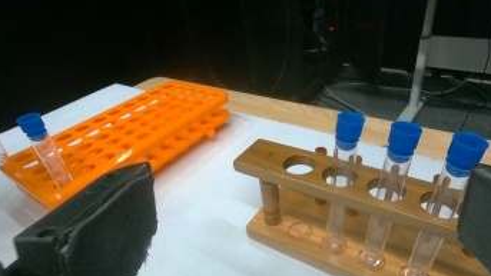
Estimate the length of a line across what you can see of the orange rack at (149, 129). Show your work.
Physical span ≈ 24.2 cm
Edge pixels: (25, 192), (226, 95)
Span in the image = √((226 - 25)² + (192 - 95)²) = 223 px
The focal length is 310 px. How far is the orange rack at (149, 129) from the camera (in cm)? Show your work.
Depth = focal length × physical span / span in the image = 310 × 24.2 / 223 = 33.6 cm
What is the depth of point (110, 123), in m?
0.385
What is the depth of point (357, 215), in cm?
26.7
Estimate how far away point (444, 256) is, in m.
0.226
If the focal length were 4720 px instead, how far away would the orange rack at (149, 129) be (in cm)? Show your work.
Depth = focal length × physical span / span in the image = 4720 × 24.2 / 223 = 512.2 cm
